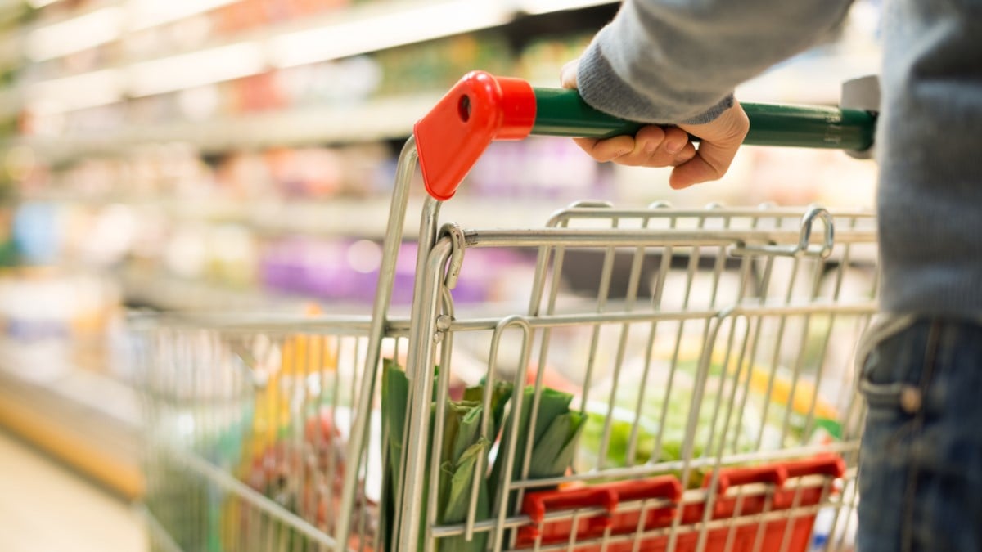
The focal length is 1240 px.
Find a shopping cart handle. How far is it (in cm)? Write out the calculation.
Pixel: (574, 118)
Opposite edges: (413, 130), (873, 122)
Size in pixels = sqrt((873 - 413)^2 + (130 - 122)^2) = 460 px
Real size ≈ 38.0 cm
Distance from the camera = focal length * real size / size in pixels = 1240 * 38.0 / 460 = 102.4 cm
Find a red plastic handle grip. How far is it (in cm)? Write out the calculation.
Pixel: (470, 127)
Opposite edges: (422, 172), (521, 79)
Size in pixels = sqrt((521 - 422)^2 + (172 - 79)^2) = 136 px
Real size ≈ 11.1 cm
Distance from the camera = focal length * real size / size in pixels = 1240 * 11.1 / 136 = 101.2 cm
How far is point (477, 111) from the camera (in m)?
0.99
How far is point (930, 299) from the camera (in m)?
0.87
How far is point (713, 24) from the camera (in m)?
0.91
